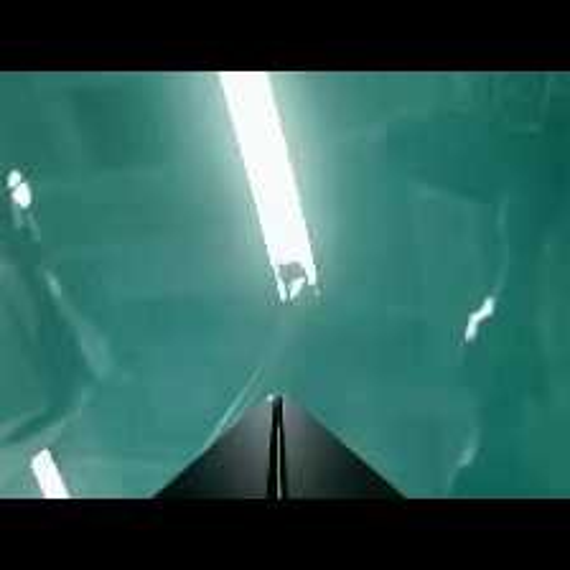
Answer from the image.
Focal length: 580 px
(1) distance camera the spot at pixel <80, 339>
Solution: Roughly 37.0 cm
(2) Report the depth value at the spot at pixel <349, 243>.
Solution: Roughly 28.3 cm
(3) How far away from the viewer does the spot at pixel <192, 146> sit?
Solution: Roughly 28.5 cm
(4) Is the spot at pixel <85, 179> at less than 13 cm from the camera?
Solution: No
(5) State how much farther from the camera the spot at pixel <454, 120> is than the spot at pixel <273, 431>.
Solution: Roughly 10.2 cm
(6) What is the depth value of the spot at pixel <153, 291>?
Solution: Roughly 33.4 cm
